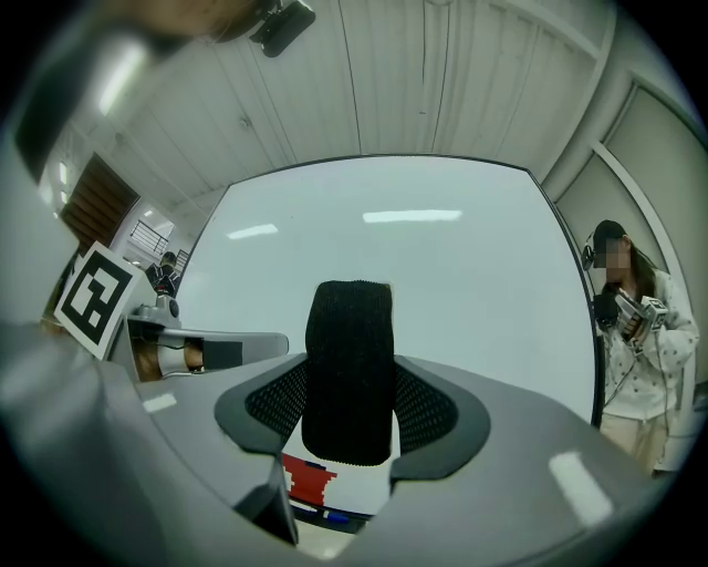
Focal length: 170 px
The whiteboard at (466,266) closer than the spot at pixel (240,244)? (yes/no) yes
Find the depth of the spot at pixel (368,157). 422 mm
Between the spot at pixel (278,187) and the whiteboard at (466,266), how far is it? 536 mm
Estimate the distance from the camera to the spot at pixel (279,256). 347 mm
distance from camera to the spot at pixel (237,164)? 1479 mm
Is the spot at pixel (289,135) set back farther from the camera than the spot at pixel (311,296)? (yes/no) yes
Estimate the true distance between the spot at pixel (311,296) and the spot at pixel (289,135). 1740 mm
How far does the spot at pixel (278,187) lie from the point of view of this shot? 444 mm
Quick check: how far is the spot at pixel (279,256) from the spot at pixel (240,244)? 144 mm
